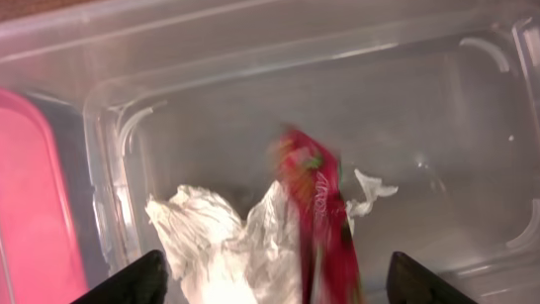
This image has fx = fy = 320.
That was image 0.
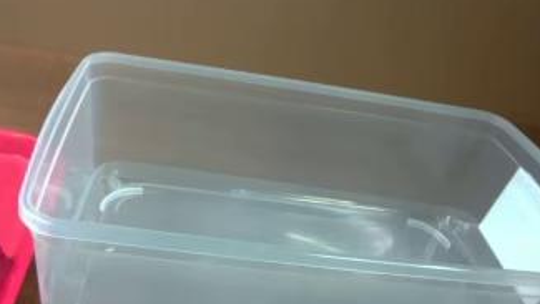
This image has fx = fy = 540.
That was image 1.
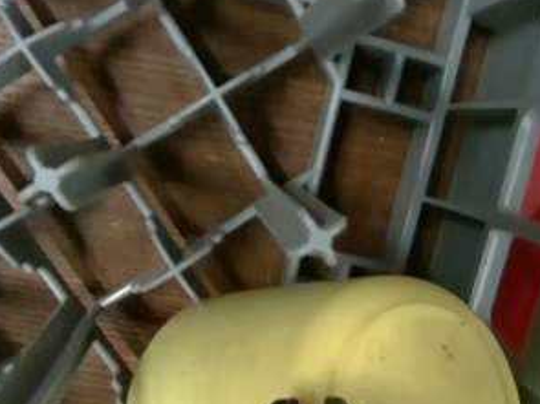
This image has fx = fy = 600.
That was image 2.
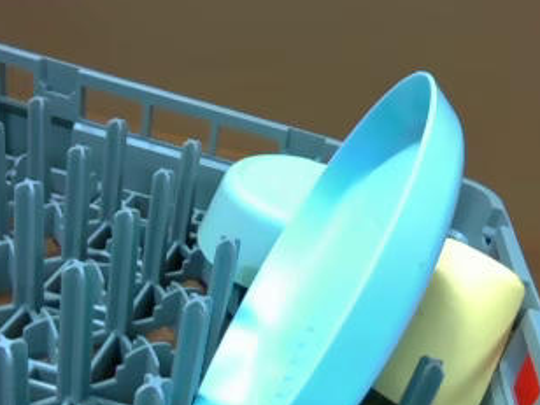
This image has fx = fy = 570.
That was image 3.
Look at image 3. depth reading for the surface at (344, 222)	0.289 m
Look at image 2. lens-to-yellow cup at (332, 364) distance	0.104 m
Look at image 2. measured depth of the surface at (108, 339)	0.199 m
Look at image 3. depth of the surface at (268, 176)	0.365 m
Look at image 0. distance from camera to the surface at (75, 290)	0.215 m
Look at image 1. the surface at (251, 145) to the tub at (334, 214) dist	0.089 m
